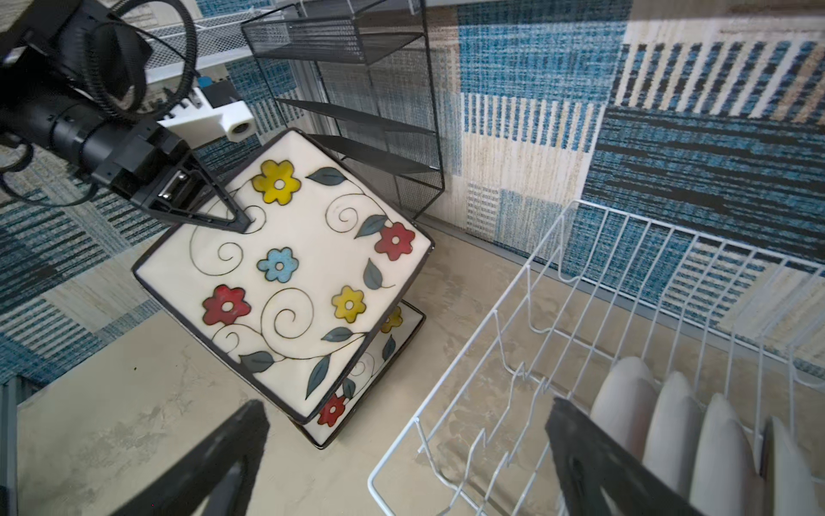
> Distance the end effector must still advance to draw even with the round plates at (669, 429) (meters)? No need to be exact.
0.05 meters
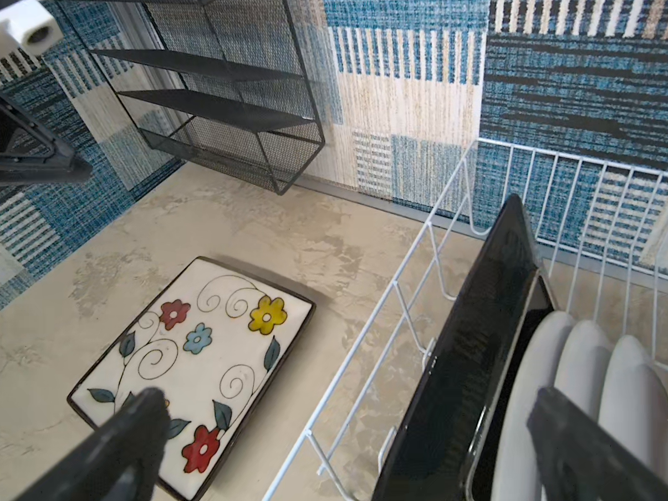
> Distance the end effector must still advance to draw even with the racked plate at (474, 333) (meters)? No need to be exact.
0.10 meters
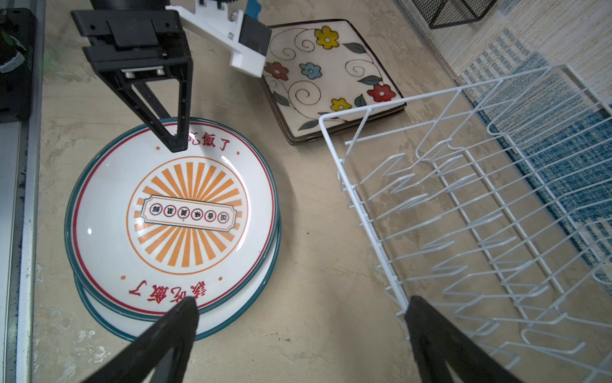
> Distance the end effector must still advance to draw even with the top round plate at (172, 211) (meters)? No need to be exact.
0.15 meters
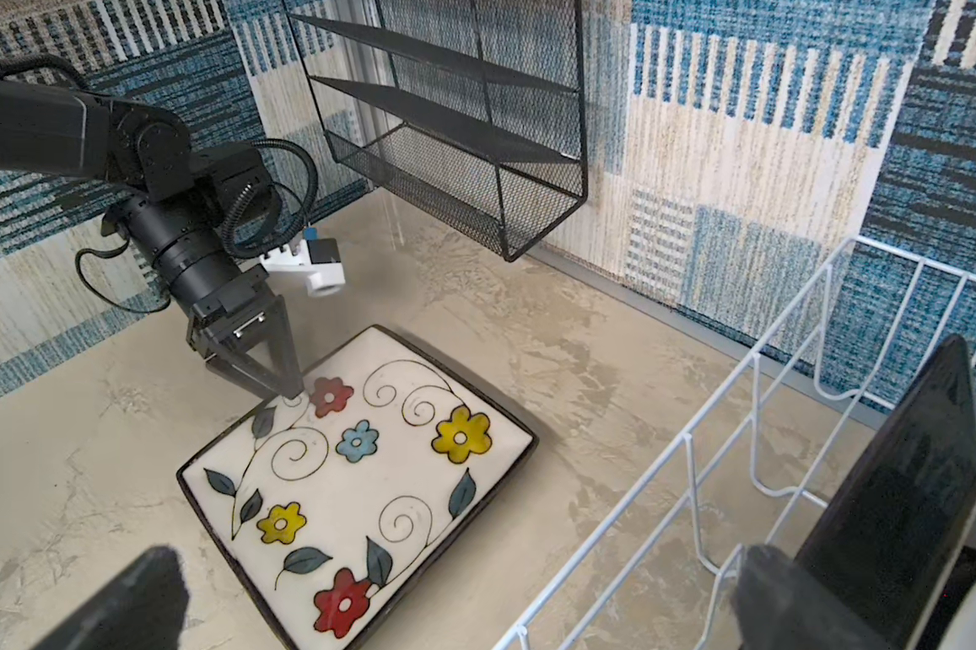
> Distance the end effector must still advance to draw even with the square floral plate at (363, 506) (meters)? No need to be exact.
0.24 meters
